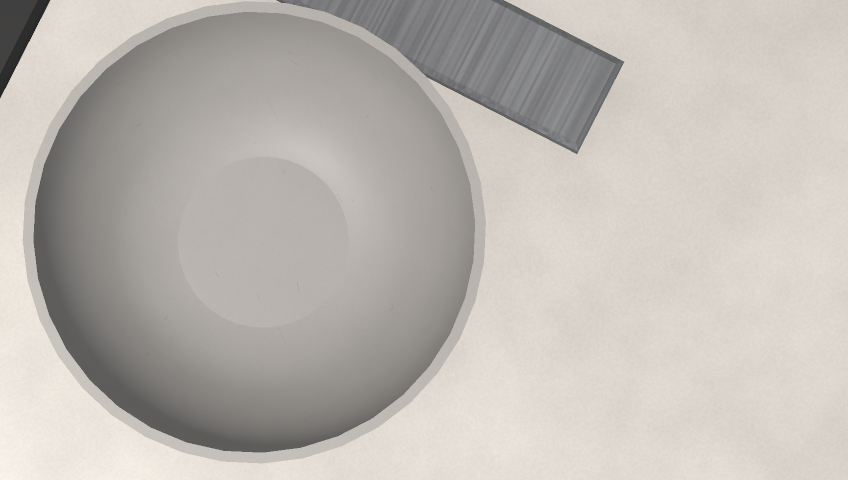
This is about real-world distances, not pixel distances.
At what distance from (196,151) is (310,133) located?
0.112ft

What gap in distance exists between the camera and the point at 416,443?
0.957m

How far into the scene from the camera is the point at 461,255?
92.4 centimetres

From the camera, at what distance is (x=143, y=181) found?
0.953 meters

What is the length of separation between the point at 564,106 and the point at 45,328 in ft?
0.547

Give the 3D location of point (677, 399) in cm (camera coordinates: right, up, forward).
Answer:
(7.5, -4.7, 95.8)

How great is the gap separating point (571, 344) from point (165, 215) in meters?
0.126

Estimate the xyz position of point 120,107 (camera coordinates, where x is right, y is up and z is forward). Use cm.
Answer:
(-8.8, 3.8, 93.5)

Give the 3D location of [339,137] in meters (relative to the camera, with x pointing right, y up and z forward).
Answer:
(-0.025, 0.030, 0.955)

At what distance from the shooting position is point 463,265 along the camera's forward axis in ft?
3.022

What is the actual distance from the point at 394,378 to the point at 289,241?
2.30 inches

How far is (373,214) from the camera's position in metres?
0.956

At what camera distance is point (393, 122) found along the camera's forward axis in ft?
3.088

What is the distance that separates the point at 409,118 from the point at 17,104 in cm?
12.1

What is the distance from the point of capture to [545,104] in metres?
0.951

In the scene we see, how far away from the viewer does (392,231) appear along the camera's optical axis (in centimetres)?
95.3

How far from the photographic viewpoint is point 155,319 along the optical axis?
37.43 inches

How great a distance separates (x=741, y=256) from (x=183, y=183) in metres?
0.167
